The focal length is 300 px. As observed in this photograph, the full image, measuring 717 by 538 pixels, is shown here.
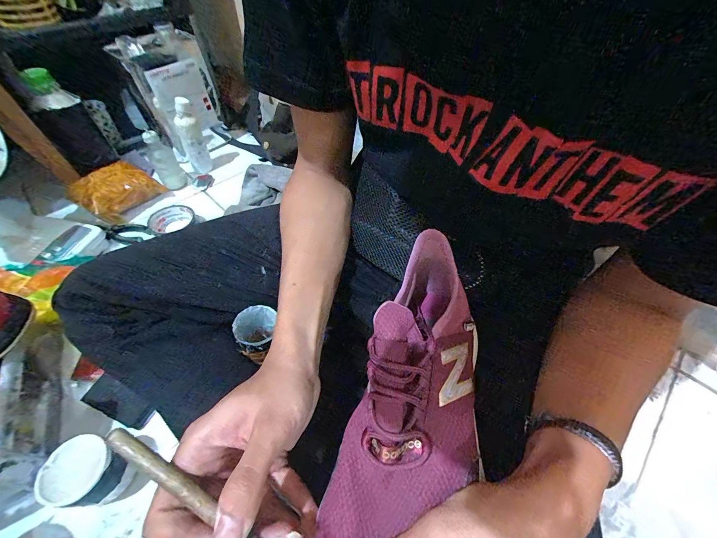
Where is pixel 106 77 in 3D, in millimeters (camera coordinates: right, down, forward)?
(-659, -499, 787)

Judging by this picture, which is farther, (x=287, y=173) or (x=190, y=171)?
(x=190, y=171)

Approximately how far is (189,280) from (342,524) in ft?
0.94

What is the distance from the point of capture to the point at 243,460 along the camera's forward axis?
0.17 m

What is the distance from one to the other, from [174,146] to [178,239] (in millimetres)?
476

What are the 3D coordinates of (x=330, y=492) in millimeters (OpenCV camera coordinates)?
(-18, 144, 194)

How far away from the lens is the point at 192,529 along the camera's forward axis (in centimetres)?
15.9

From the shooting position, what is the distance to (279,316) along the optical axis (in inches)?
10.44

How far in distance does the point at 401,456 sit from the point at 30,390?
19.04 inches

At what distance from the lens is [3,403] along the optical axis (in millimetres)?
324

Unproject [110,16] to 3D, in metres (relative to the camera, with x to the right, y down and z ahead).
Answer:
(-0.518, -0.527, 0.630)

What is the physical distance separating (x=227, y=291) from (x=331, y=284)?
0.13m

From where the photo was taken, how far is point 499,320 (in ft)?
1.03

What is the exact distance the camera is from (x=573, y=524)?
158mm

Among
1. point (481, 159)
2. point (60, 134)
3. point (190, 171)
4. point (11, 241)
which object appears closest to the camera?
point (481, 159)

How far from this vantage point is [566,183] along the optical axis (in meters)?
0.20

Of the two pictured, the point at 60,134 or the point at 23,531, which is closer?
the point at 23,531

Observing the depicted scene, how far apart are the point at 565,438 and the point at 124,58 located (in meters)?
0.92

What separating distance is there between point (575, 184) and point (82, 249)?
710 mm

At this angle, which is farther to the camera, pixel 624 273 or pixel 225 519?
pixel 624 273

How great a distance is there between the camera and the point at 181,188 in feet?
2.36

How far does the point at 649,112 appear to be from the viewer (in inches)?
9.28

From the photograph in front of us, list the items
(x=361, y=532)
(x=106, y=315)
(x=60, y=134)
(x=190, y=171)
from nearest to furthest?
(x=361, y=532) → (x=106, y=315) → (x=60, y=134) → (x=190, y=171)
